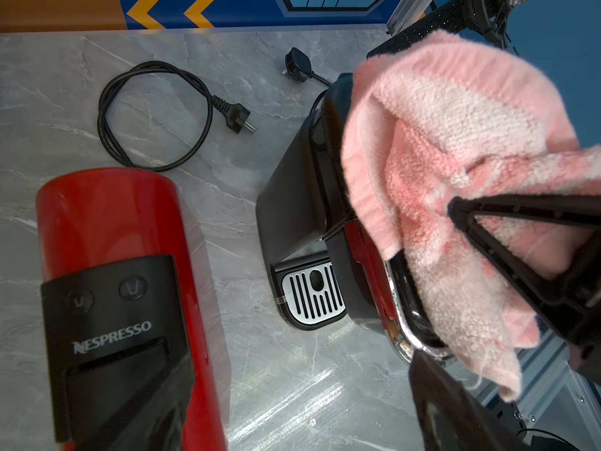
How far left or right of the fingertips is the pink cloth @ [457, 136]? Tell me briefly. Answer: Just about 7.2 cm right.
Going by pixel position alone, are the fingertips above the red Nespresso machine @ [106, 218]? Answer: No.
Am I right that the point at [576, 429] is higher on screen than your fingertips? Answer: No.
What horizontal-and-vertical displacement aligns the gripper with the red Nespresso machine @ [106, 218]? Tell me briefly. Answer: 11.1 cm left and 2.5 cm up in the gripper frame.
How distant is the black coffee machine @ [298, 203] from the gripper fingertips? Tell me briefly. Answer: Approximately 15.7 cm.
